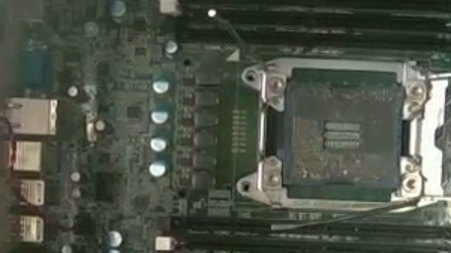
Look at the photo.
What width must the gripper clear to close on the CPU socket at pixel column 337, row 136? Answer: 0.080 m
